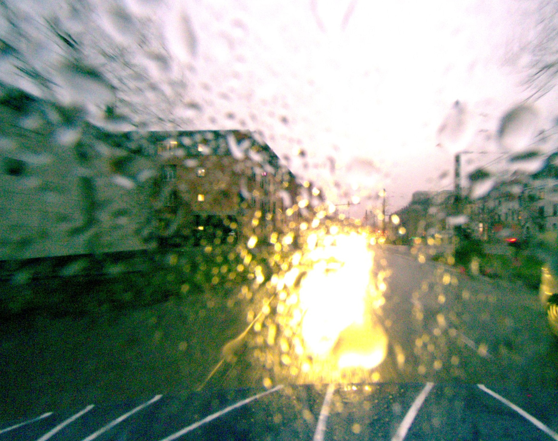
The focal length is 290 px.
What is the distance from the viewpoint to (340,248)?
13767 mm

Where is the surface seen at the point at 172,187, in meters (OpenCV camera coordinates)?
(-12.62, -3.94, 39.62)

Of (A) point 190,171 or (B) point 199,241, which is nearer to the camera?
(B) point 199,241

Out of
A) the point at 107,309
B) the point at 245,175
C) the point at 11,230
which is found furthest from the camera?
the point at 245,175

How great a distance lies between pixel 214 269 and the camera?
1171 centimetres

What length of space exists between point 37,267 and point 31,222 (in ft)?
5.68

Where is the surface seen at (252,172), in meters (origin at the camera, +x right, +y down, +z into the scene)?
(-2.92, -6.14, 39.26)

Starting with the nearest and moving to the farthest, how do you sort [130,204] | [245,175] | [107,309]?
1. [107,309]
2. [130,204]
3. [245,175]

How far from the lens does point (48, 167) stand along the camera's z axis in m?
13.7

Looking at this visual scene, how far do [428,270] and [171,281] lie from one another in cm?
1002

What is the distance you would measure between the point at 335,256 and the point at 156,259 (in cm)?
887

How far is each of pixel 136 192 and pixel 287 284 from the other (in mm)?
12290

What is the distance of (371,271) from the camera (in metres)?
12.1

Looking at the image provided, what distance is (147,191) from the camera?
19229mm

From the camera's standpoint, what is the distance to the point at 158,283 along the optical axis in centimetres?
902

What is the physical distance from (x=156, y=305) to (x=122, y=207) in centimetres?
1218

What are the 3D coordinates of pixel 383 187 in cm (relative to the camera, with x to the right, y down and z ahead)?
(1458, -454, 3806)

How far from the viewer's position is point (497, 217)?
210 ft

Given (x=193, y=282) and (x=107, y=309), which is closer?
(x=107, y=309)

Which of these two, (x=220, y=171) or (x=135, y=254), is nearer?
(x=135, y=254)

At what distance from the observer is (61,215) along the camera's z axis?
46.2 feet

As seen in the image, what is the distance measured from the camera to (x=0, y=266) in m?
11.9

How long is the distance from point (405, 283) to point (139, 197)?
51.5ft
